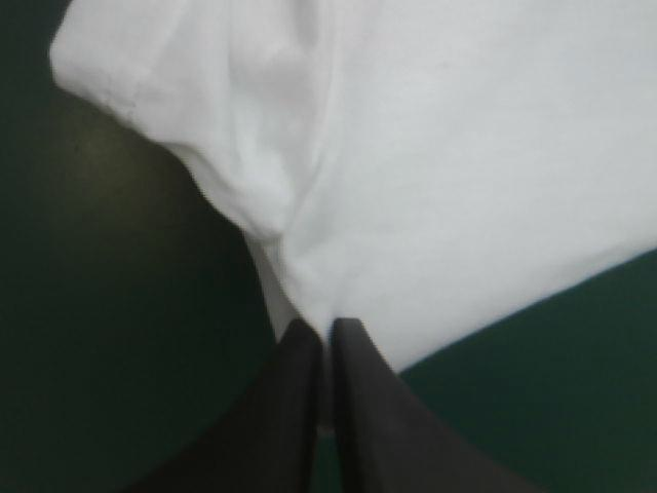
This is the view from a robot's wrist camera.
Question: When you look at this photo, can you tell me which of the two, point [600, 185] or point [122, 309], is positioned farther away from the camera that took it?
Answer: point [122, 309]

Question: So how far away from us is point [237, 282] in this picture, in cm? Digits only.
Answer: 17.9

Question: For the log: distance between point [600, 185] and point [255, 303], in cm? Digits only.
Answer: 11.9

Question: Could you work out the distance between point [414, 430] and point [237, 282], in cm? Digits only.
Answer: 11.5

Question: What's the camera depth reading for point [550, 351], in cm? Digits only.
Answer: 19.0

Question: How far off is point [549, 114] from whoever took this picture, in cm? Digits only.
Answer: 15.3

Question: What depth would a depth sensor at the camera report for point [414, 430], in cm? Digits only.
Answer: 7.3

